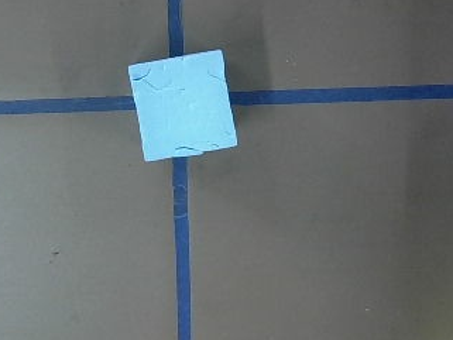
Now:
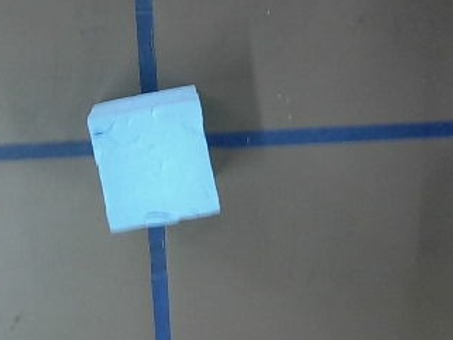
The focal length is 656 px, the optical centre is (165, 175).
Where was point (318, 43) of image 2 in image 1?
[319, 15]
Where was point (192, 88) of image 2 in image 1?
[213, 51]
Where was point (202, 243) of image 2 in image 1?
[219, 188]
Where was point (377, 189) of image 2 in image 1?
[370, 143]
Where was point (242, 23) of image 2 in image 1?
out of view
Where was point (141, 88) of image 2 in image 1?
[169, 53]
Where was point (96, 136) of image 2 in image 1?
[135, 81]
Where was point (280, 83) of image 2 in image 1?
[287, 50]
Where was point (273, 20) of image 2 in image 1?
out of view
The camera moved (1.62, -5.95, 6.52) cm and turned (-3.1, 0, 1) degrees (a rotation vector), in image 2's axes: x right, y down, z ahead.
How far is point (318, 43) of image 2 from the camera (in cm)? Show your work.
Match in image 1: (319, 15)
Lens distortion: small
With the camera's turn undone = (319, 15) rotated by (3.1, 0, -1) degrees = (318, -26)
Shift in y = -26 - 43 = -69 px
Pixels from centre = -26 - 175 = -201 px
Depth = (focal length · move down - pixels from centre · move ahead) / shift = (656 · (-5.95) - (-201) · 6.52) / (-69) = (-3903.2 - (-1310.52)) / (-69) = -2592.68 / (-69) = 37.6 cm
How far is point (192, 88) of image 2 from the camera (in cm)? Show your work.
Match in image 1: (213, 51)
Lens distortion: small
With the camera's turn undone = (213, 51) rotated by (3.1, 0, -1) degrees = (211, 13)
Shift in y = 13 - 88 = -75 px
Pixels from centre = 13 - 175 = -162 px
Depth = (focal length · move down - pixels from centre · move ahead) / shift = (656 · (-5.95) - (-162) · 6.52) / (-75) = (-3903.2 - (-1056.24)) / (-75) = -2846.96 / (-75) = 38.0 cm
